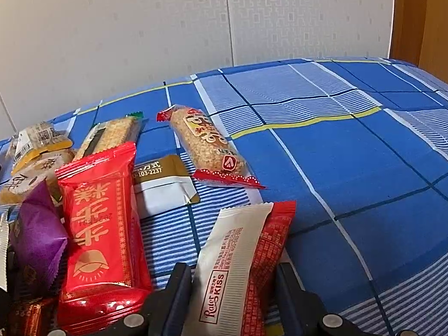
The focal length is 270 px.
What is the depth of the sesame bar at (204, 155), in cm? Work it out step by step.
Physical span: about 2.9 cm
Edge pixels: (193, 165), (225, 138)
Apparent span = sqrt((225 - 193)^2 + (165 - 138)^2) = 42 px
Depth = focal length * physical span / apparent span = 270 * 2.9 / 42 = 18.6 cm
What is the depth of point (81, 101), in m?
0.35
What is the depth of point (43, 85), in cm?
31.1
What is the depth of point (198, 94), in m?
0.29
